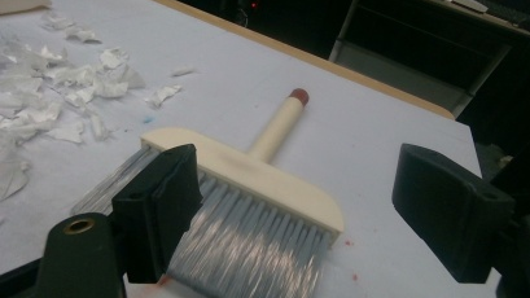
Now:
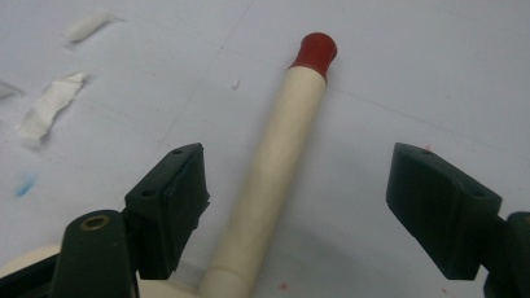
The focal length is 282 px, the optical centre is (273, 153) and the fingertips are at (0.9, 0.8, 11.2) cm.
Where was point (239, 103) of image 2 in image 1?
[258, 112]
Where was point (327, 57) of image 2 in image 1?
[304, 97]
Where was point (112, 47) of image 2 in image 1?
[194, 80]
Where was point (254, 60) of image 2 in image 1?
[267, 97]
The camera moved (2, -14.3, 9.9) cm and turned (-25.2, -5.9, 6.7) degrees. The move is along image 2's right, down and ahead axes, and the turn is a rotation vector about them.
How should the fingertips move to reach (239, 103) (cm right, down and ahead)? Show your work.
In image 1: (258, 112)
Lens distortion: small
Corrected for the turn = (258, 112) rotated by (25.2, 5.9, -6.7) degrees = (274, -32)
Disparity in y = -32 − 103 = -135 px
Pixels from centre = -32 − 153 = -185 px
Depth = (focal length × move down − pixels from centre × move ahead) ÷ disparity = (282 × (-14.3) − (-185) × 9.9) ÷ (-135) = (-4032.6 − (-1831.5)) ÷ (-135) = -2201.1 ÷ (-135) = 16.3 cm
Right of the camera = (x − centre x) × depth ÷ focal length = (239 − 273) × 16.3 ÷ 282 = -2.0 cm
Down from the camera = (y − centre y) × depth ÷ focal length = (103 − 153) × 16.3 ÷ 282 = -2.9 cm
Offset = (right, down, depth) − fingertips = (-2.0, -2.9, 16.3) − (0.9, 0.8, 11.2) = (-2.9, -3.7, 5.1) cm
Between the fingers? no
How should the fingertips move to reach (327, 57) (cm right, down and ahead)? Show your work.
In image 1: (304, 97)
Lens distortion: small
Corrected for the turn = (304, 97) rotated by (25.2, 5.9, -6.7) degrees = (328, -64)
Disparity in y = -64 − 57 = -121 px
Pixels from centre = -64 − 153 = -217 px
Depth = (focal length × move down − pixels from centre × move ahead) ÷ disparity = (282 × (-14.3) − (-217) × 9.9) ÷ (-121) = (-4032.6 − (-2148.3)) ÷ (-121) = -1884.3 ÷ (-121) = 15.6 cm
Right of the camera = (x − centre x) × depth ÷ focal length = (327 − 273) × 15.6 ÷ 282 = 3.0 cm
Down from the camera = (y − centre y) × depth ÷ focal length = (57 − 153) × 15.6 ÷ 282 = -5.3 cm
Offset = (right, down, depth) − fingertips = (3.0, -5.3, 15.6) − (0.9, 0.8, 11.2) = (2.1, -6.1, 4.4) cm
Between the fingers? no
